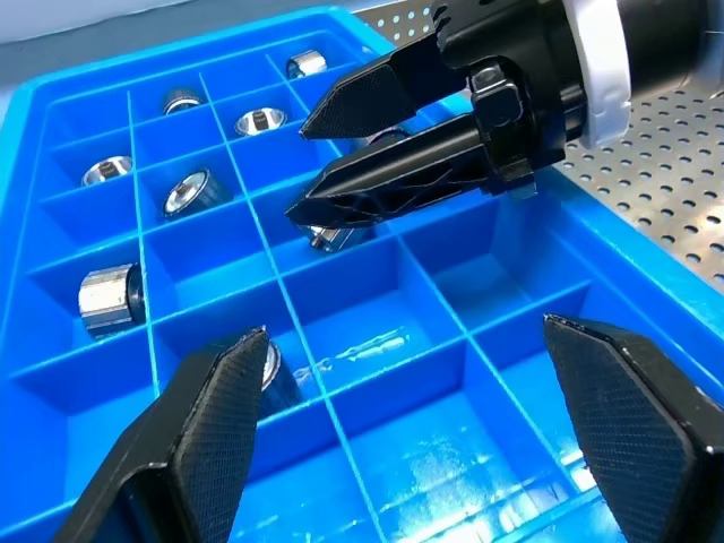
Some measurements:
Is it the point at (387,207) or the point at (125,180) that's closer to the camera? point at (387,207)
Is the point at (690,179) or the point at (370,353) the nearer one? point at (370,353)
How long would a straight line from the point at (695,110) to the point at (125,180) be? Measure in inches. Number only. 14.6
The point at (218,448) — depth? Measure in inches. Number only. 2.9
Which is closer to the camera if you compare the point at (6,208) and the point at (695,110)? point at (6,208)
